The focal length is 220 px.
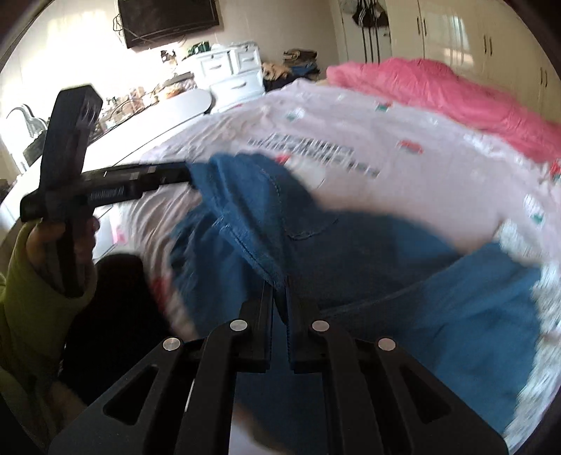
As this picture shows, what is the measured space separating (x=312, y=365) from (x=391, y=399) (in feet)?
0.097

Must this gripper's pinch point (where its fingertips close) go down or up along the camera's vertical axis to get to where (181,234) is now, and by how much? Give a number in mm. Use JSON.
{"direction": "up", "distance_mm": 32}

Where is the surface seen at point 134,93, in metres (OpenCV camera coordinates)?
(-0.955, -0.912, 0.965)

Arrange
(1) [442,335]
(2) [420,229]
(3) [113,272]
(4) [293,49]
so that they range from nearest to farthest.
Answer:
(1) [442,335], (2) [420,229], (3) [113,272], (4) [293,49]

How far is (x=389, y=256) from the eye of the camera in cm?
17.2

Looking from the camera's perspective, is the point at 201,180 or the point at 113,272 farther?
the point at 113,272

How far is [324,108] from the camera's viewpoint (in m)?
0.520

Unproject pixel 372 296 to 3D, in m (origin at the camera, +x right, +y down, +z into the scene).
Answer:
(0.072, 0.051, 0.148)

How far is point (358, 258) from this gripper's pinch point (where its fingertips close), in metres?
0.080

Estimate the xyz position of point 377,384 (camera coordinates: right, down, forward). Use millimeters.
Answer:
(32, 49, 50)

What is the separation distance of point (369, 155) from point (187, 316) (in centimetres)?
35.6

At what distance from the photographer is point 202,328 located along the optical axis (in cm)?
17.2

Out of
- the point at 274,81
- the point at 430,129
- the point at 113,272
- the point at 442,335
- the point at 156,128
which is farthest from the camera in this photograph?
the point at 274,81

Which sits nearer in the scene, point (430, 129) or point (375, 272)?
point (375, 272)

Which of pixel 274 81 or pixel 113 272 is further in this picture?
pixel 274 81

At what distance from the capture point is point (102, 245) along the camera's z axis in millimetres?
1009

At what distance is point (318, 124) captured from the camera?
437mm

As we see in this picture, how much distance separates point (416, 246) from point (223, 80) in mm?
1547

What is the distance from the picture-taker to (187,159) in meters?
0.425

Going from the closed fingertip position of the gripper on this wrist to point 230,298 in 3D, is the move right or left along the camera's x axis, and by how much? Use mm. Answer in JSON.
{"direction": "left", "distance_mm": 43}

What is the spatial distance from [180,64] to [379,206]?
1600 mm

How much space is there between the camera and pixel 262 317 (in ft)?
0.266

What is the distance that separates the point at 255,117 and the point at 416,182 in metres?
0.442

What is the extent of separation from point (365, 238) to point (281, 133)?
335mm

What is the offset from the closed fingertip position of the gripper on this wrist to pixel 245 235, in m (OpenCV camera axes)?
(-0.022, -0.033, 0.007)

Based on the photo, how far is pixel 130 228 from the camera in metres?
0.315

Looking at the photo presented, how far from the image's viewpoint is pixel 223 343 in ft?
0.207
